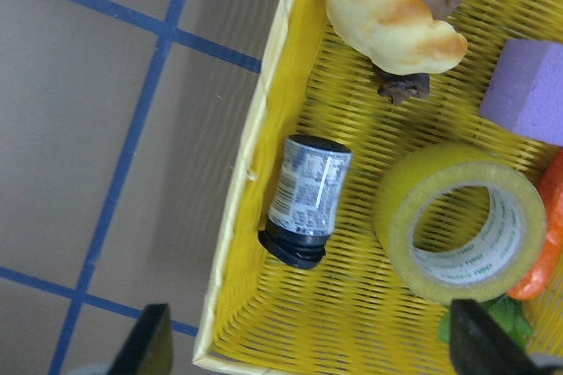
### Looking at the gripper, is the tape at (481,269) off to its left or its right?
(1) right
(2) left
1

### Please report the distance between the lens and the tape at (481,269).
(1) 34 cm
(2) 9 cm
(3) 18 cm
1

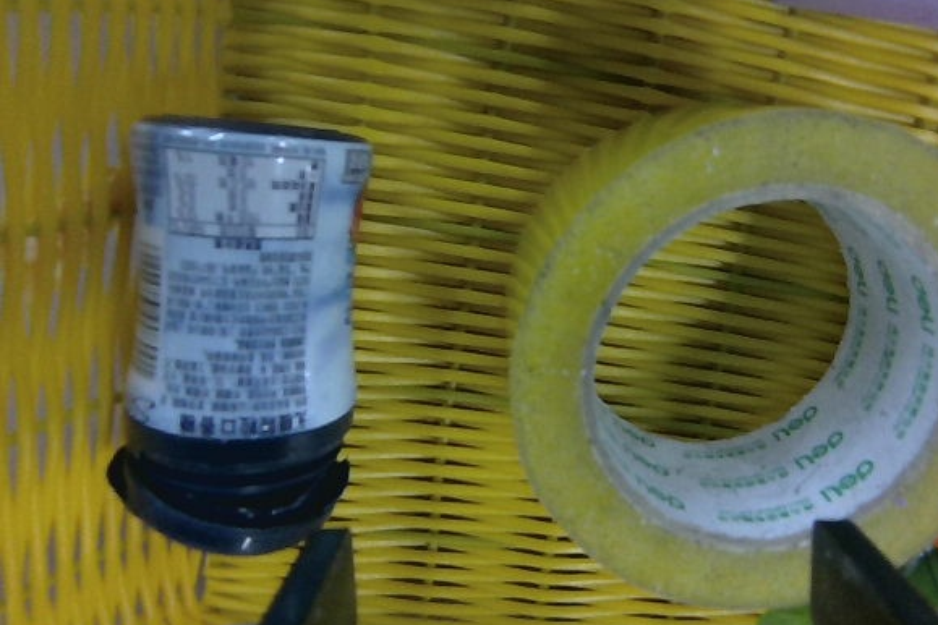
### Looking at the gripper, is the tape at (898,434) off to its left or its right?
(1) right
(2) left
1

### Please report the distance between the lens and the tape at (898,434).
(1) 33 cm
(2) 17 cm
2

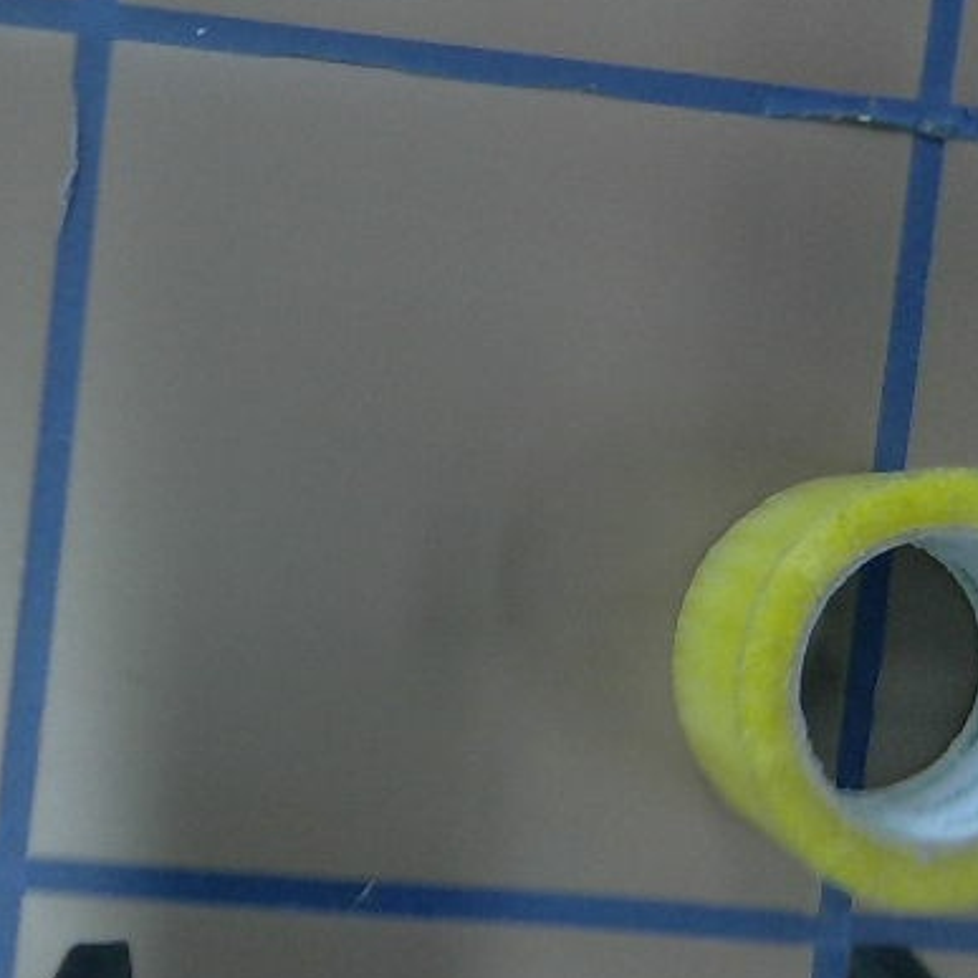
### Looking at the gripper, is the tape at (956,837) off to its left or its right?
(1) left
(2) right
2

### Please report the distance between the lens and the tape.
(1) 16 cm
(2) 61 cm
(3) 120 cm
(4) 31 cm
4

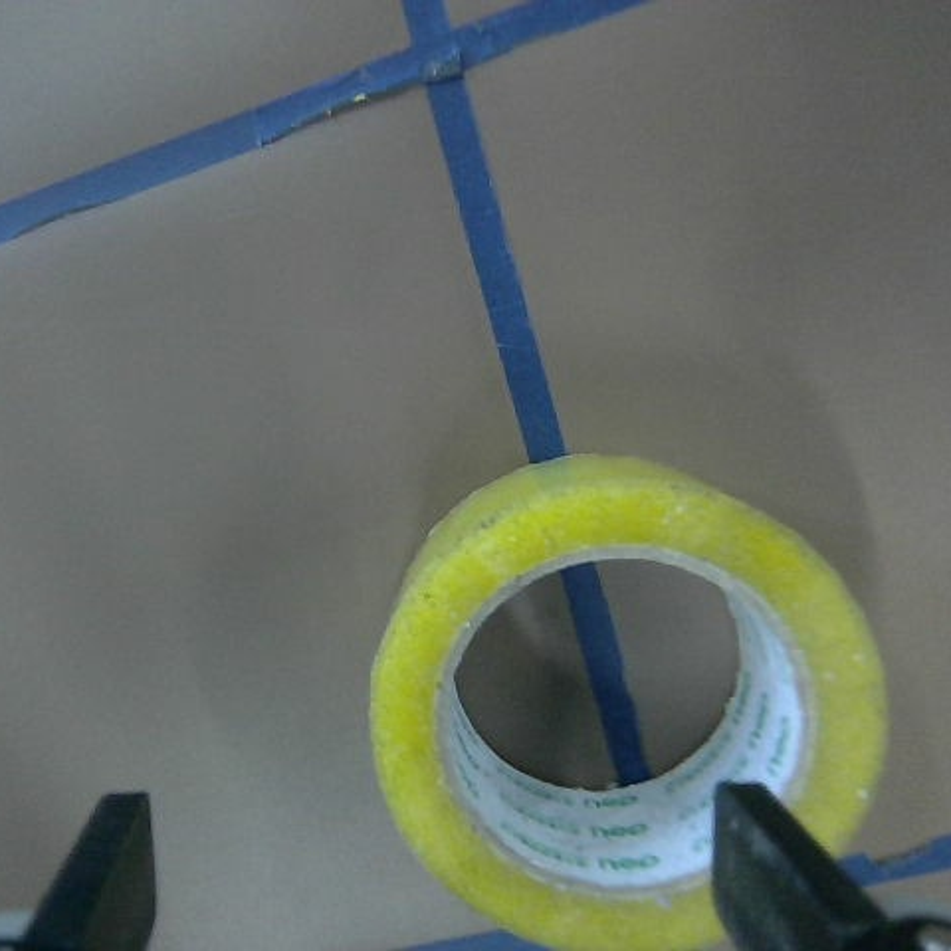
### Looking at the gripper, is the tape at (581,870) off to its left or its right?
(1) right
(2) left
1

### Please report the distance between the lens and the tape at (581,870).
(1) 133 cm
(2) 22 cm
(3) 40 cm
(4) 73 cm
2

